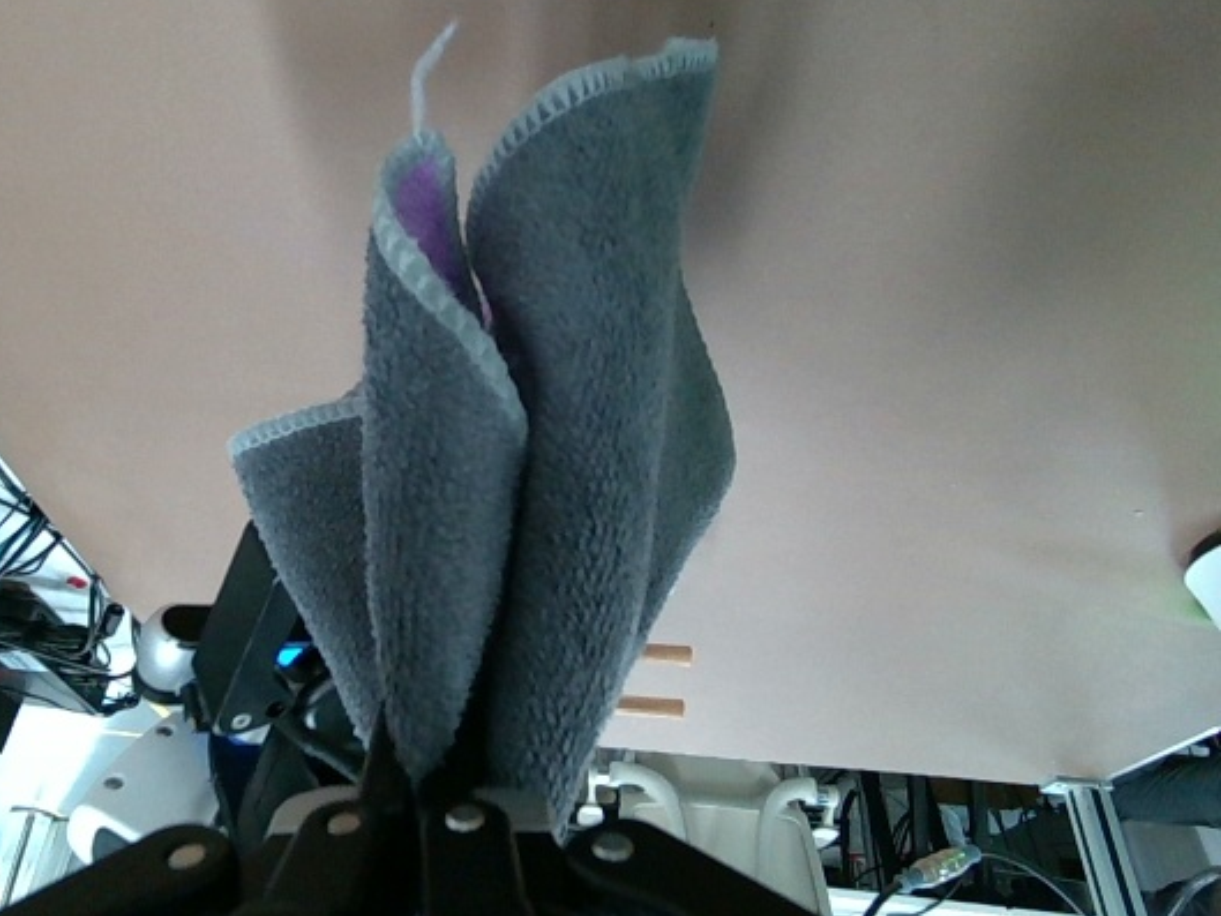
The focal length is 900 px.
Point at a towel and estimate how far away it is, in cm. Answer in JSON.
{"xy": [485, 517], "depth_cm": 14.7}
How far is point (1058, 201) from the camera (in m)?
0.409
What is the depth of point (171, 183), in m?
0.468
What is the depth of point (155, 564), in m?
0.837
